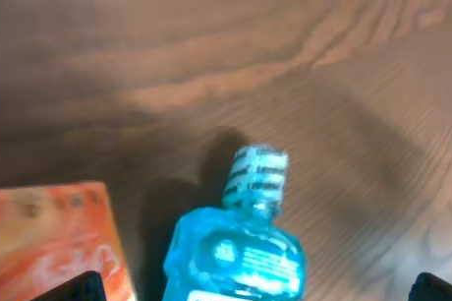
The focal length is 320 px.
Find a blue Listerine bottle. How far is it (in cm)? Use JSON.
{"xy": [233, 266], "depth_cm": 14.0}
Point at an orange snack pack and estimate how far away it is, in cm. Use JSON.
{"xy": [26, 245], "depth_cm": 10.1}
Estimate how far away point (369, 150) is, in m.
0.282
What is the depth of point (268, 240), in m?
0.152
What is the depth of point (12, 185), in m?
0.134
